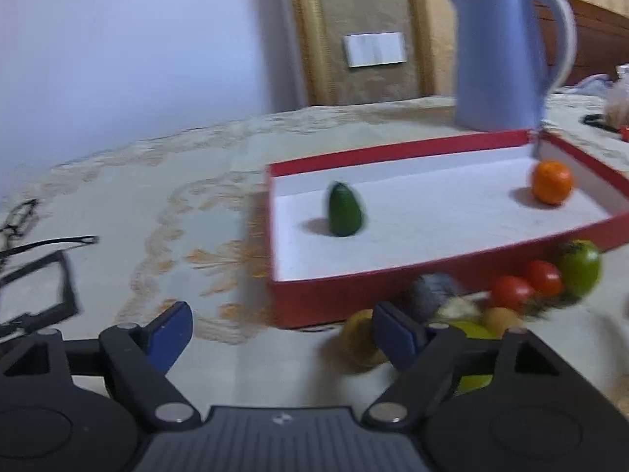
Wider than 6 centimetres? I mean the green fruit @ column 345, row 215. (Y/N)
N

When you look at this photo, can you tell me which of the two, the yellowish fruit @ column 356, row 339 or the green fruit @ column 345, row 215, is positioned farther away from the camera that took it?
The green fruit

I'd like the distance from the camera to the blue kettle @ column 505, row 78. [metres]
0.407 metres

